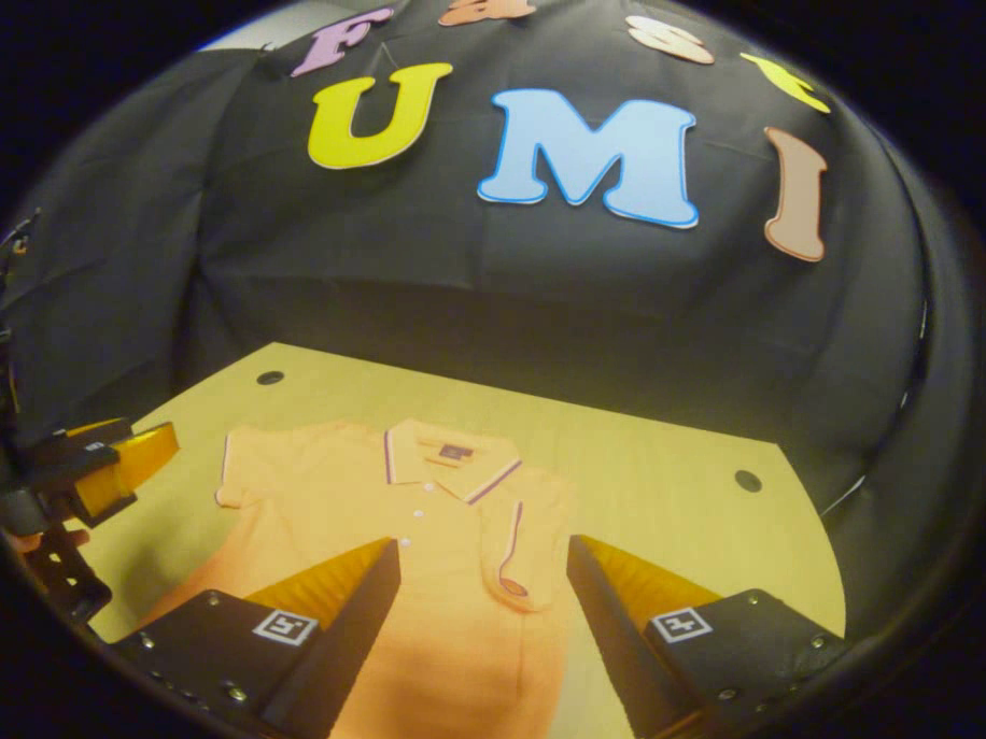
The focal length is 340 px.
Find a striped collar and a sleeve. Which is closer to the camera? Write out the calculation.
Striped collar: pixel (441, 455), depth ≈ 42.5 cm
Sleeve: pixel (527, 530), depth ≈ 31.1 cm
Depths: 31.1 < 42.5
Closer to the camera: sleeve
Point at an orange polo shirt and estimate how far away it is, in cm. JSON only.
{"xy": [336, 485], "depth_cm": 36.2}
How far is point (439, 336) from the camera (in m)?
0.60
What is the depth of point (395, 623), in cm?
22.5
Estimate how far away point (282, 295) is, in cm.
64.1
